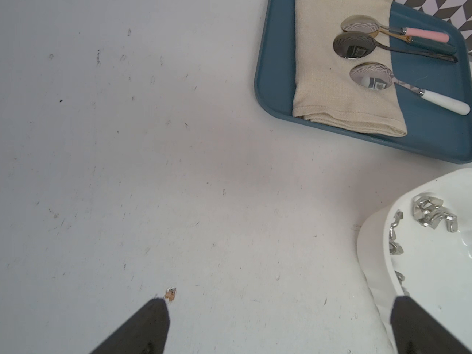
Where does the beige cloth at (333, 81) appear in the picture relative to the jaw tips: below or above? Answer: The beige cloth at (333, 81) appears above the jaw tips in the picture.
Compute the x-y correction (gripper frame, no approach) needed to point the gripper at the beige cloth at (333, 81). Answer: I'd say 3.5 inches to the right and 1.2 inches up.
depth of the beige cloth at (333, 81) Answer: That's 11.6 inches.
